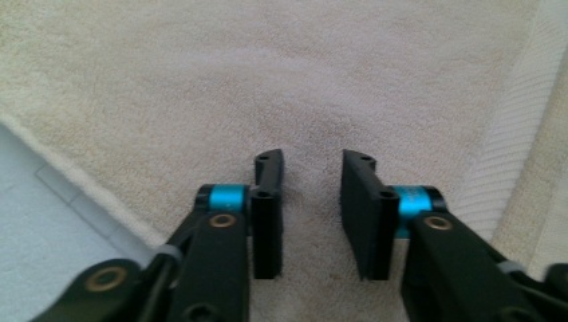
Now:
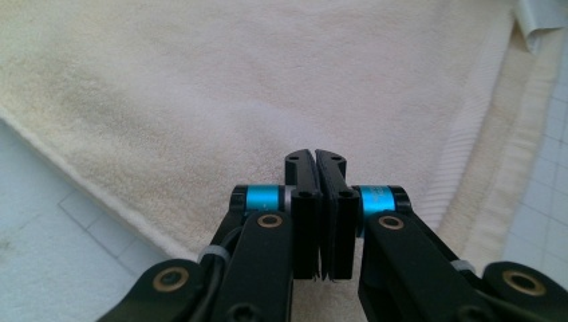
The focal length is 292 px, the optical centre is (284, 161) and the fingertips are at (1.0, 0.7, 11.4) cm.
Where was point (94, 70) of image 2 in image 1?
[65, 24]
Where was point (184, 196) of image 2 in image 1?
[165, 176]
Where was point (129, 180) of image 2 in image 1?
[102, 153]
